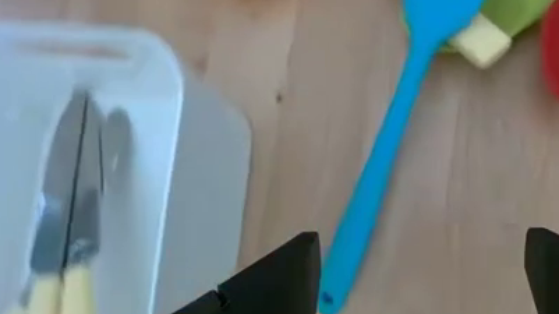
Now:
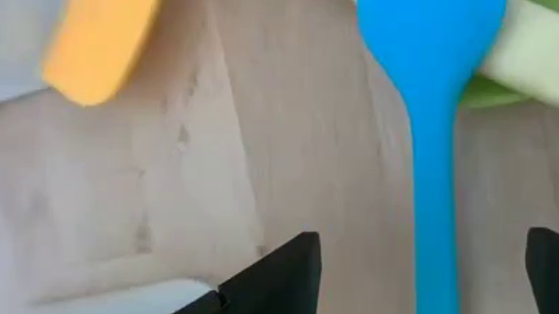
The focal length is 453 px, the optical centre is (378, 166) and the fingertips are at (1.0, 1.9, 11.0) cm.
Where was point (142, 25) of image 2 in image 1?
out of view
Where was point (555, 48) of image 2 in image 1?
[486, 38]
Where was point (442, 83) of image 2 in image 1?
[434, 37]
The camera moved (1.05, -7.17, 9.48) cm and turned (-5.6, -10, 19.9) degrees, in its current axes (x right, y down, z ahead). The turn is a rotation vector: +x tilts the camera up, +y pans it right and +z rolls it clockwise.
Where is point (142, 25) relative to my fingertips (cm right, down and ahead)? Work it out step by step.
Same point in image 1: out of view, so can't triangulate
Depth ≈ 14.0 cm
Right of the camera = (x − centre x) × depth ÷ focal length = (142 − 378) × 14.0 ÷ 453 = -7.3 cm
Down from the camera = (y − centre y) × depth ÷ focal length = (25 − 166) × 14.0 ÷ 453 = -4.4 cm
From the fingertips = (right, down, depth) − fingertips = (-7.3, -4.4, 14.0) − (1.0, 1.9, 11.0) = (-8.3, -6.3, 3.0) cm
Between the fingers? no
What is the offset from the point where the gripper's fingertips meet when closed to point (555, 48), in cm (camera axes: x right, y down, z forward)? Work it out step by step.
Same point in image 1: (486, 38)
Lens distortion: small
With the camera's turn undone = (486, 38) rotated by (5.6, 10, -19.9) degrees = (514, -65)
Disparity in y = -65 − 48 = -113 px
Pixels from centre = -65 − 166 = -231 px
Depth = (focal length × move down − pixels from centre × move ahead) ÷ disparity = (453 × (-7.17) − (-231) × 9.48) ÷ (-113) = (-3248.01 − (-2189.88)) ÷ (-113) = -1058.13 ÷ (-113) = 9.4 cm
Right of the camera = (x − centre x) × depth ÷ focal length = (555 − 378) × 9.4 ÷ 453 = 3.7 cm
Down from the camera = (y − centre y) × depth ÷ focal length = (48 − 166) × 9.4 ÷ 453 = -2.4 cm
From the fingertips = (right, down, depth) − fingertips = (3.7, -2.4, 9.4) − (1.0, 1.9, 11.0) = (2.7, -4.3, -1.6) cm
Between the fingers? no
